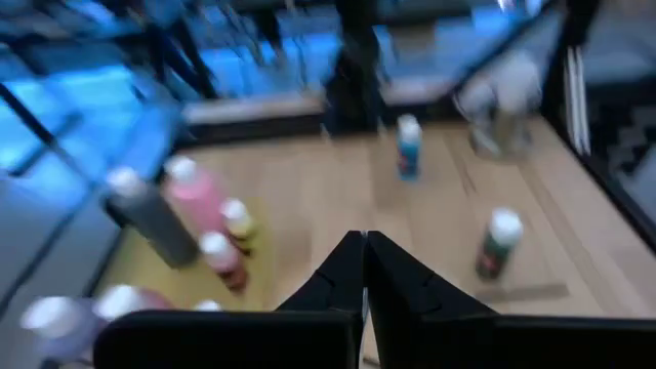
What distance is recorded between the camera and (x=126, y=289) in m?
0.26

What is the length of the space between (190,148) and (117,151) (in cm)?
201.9

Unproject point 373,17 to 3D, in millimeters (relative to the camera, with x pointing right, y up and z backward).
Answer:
(65, 261, -507)

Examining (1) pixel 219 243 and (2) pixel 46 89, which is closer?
(1) pixel 219 243

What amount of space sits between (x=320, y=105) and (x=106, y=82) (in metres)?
3.35

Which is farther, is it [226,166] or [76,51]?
[76,51]

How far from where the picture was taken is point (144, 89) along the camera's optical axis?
9.648ft

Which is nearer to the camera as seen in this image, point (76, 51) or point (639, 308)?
point (639, 308)

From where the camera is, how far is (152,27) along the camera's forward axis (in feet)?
5.18

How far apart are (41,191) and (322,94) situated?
7.361 ft

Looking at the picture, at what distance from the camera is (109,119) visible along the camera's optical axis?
2.64m

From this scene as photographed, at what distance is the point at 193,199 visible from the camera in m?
0.38

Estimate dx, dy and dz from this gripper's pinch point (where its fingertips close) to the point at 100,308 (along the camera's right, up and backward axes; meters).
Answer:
(-0.189, -0.074, -0.146)

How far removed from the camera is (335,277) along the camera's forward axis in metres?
0.07

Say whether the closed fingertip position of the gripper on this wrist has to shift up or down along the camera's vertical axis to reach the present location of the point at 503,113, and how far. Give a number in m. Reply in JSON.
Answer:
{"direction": "up", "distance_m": 0.138}

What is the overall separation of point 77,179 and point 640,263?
8.653 ft

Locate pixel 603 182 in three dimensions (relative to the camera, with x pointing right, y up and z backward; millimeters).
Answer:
(403, 7, -486)

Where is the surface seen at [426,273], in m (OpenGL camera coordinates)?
(0.022, -0.019, -0.075)

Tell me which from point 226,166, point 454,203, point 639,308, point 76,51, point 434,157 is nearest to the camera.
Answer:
point 639,308

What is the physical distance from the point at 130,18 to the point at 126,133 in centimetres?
103.2

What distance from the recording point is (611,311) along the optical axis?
1.182 feet

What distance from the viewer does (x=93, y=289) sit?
45.1 centimetres

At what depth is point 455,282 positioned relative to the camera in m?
0.41

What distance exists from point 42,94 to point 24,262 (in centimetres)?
224.5

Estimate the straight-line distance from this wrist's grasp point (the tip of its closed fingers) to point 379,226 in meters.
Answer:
0.38

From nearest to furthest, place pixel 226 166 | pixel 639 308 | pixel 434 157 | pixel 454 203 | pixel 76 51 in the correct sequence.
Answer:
1. pixel 639 308
2. pixel 454 203
3. pixel 434 157
4. pixel 226 166
5. pixel 76 51

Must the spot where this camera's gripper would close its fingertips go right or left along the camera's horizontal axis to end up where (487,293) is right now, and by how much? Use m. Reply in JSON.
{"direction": "right", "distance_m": 0.175}
